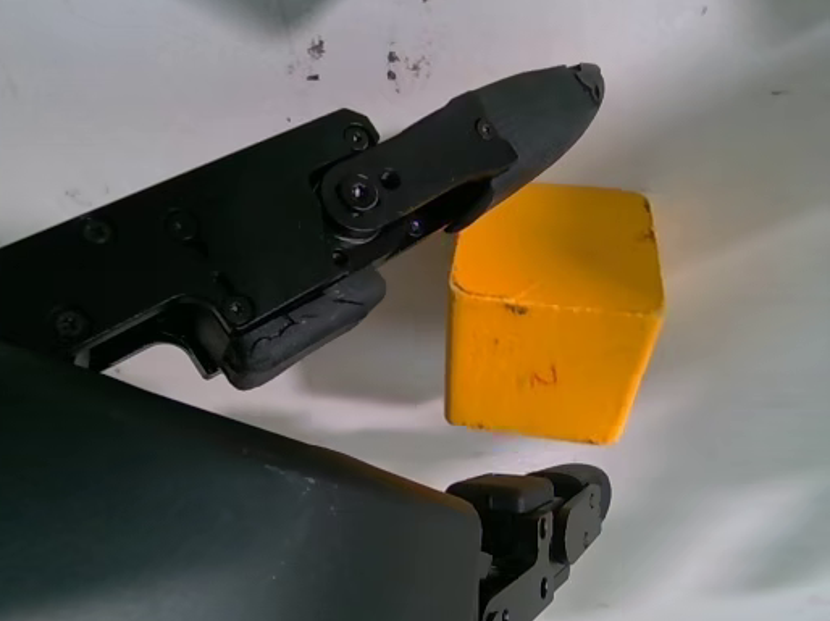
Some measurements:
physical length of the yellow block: 6.5 cm
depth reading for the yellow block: 13.8 cm
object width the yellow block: 4.6 cm
